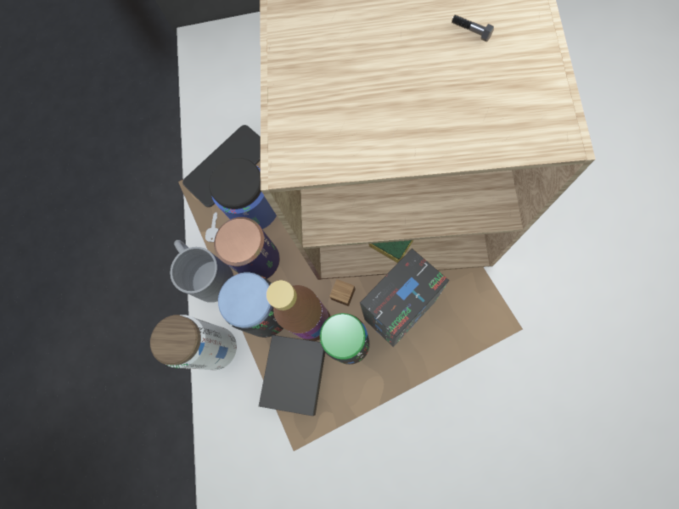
How far is the spot at (246, 318) from me, looking through this camera, in meters? A rough figure will do.
Answer:
0.58
How far is the spot at (466, 249) from me, looking through this camera, in meters? A rough figure will do.
Answer:
0.69
How far is the bottle at (297, 310) from me, looking through this camera, in meters? A rough figure will do.
Answer:
0.51
How far is the cube at (342, 293) from me, looking through this camera, in meters? A rough figure will do.
Answer:
0.67
